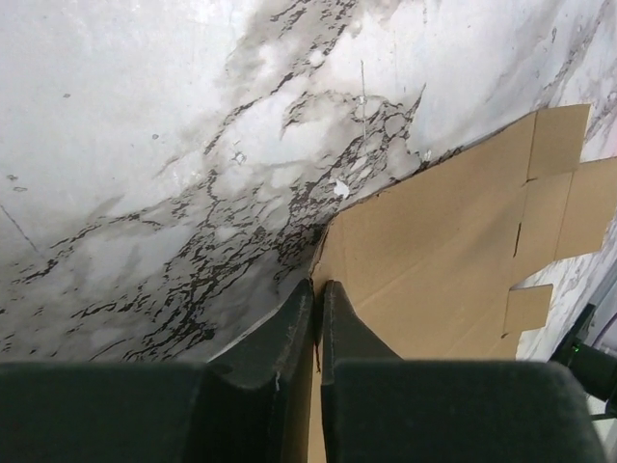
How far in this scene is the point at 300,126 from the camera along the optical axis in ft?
0.439

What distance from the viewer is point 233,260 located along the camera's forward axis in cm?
13.3

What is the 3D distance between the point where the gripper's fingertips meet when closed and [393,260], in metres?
0.058

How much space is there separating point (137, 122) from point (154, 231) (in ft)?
0.093

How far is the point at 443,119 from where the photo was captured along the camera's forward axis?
0.186 meters

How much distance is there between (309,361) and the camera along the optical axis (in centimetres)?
10.4

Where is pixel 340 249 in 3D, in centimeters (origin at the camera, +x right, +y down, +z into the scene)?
(1.3, 0.7, 16.4)

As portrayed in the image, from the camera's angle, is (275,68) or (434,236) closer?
(275,68)

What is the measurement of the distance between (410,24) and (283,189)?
79mm

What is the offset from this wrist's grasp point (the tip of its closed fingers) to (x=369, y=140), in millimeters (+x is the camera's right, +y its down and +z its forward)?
(19, -55, 8)

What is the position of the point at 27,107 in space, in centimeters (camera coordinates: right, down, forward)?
(-5.6, -2.5, 8.7)

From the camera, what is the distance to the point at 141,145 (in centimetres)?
10.4

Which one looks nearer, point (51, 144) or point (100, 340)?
point (51, 144)

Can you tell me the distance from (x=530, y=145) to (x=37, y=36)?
0.853ft

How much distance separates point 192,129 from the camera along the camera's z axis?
0.111 metres

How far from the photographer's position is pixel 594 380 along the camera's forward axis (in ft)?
1.716

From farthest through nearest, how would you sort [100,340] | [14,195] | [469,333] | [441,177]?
[469,333] > [441,177] > [100,340] > [14,195]

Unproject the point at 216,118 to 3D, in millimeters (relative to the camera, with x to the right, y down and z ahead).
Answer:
(-24, -30, 114)

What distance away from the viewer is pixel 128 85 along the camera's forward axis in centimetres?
9.8

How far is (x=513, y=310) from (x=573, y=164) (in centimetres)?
12.5

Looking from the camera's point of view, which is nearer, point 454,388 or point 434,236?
point 454,388

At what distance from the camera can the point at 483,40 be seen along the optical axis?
189mm

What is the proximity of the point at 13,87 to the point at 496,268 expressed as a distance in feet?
0.934

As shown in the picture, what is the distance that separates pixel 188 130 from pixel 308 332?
60mm

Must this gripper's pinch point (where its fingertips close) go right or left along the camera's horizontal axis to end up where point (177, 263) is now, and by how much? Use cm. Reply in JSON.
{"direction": "left", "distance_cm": 4.1}

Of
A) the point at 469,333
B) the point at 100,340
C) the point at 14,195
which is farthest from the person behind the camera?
the point at 469,333

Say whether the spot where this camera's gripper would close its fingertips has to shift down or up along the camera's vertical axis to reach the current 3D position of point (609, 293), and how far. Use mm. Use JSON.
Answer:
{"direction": "down", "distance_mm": 90}
